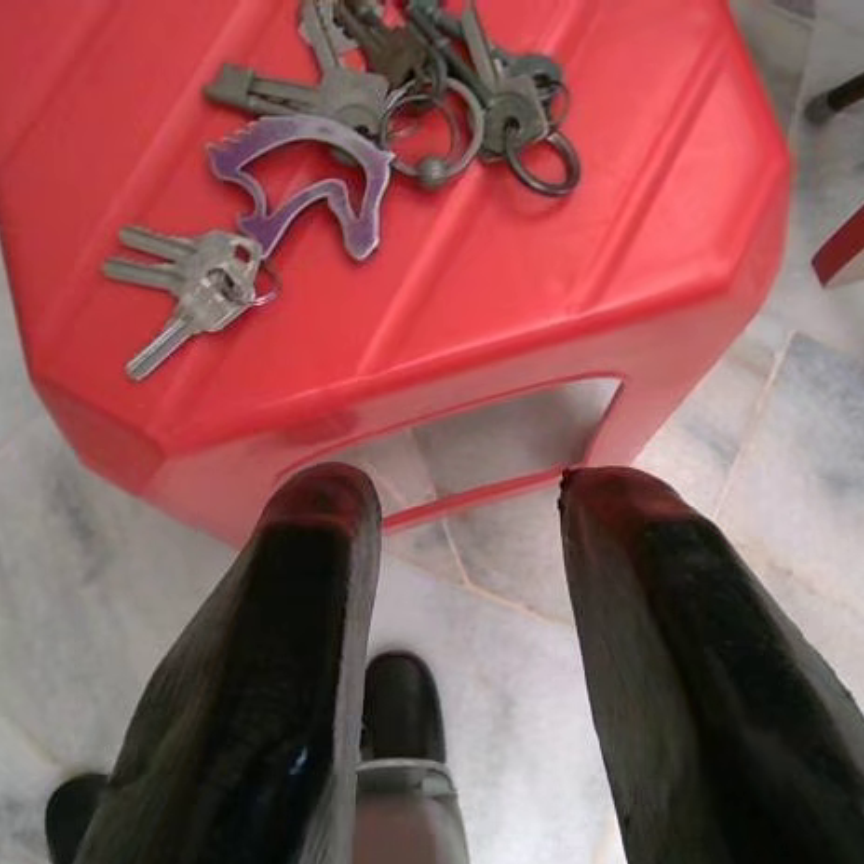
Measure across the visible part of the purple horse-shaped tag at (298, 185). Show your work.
True size ≈ 4.7 cm
Opposite edges: (237, 183), (386, 189)
Size in the image = √((386 - 237)² + (189 - 183)²) = 149 px
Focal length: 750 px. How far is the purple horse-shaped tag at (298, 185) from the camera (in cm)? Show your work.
Distance = focal length · true size / size in the image = 750 · 4.7 / 149 = 23.7 cm
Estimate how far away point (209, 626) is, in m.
0.063
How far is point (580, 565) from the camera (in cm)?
10.0
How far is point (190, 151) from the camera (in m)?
0.246
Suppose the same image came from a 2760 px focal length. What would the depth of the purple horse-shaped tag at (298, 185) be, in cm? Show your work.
Distance = focal length · true size / size in the image = 2760 · 4.7 / 149 = 87.1 cm
